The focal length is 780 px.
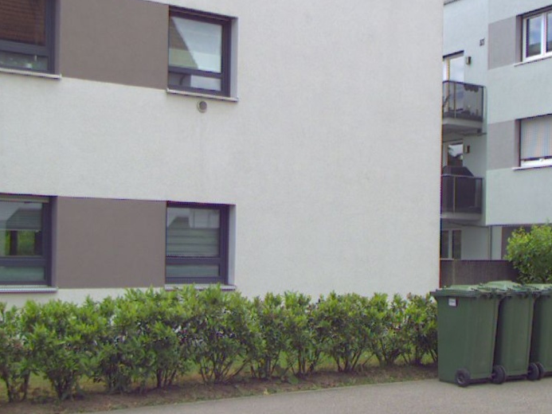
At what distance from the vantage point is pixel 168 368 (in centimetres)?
817

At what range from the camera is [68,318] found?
7018 millimetres

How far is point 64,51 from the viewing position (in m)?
11.7

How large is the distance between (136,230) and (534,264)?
850cm

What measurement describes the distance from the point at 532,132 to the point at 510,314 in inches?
536

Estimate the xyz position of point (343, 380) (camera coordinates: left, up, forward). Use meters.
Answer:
(-0.70, -1.76, 8.27)

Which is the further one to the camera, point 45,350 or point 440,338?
point 440,338

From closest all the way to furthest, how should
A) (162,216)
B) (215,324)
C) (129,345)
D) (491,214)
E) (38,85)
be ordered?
(129,345), (215,324), (38,85), (162,216), (491,214)

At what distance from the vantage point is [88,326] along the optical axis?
279 inches

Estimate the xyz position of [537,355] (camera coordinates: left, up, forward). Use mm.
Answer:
(-3049, -1673, 9259)

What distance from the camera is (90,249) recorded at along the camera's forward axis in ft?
38.7

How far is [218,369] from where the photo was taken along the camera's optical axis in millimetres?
8353

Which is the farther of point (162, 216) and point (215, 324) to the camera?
point (162, 216)

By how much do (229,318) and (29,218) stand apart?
5023 millimetres

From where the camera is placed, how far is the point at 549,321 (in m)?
9.31

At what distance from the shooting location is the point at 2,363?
7312 mm

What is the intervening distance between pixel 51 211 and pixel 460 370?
20.6ft

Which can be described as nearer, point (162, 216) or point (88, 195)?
point (88, 195)

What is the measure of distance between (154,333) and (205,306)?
1.89 feet

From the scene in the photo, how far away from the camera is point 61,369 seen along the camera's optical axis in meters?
7.11

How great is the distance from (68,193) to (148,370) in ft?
13.8

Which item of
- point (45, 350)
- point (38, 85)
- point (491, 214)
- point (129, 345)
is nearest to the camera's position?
point (45, 350)

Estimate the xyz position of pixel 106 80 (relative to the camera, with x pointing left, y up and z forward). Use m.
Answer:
(2.61, 1.86, 12.00)
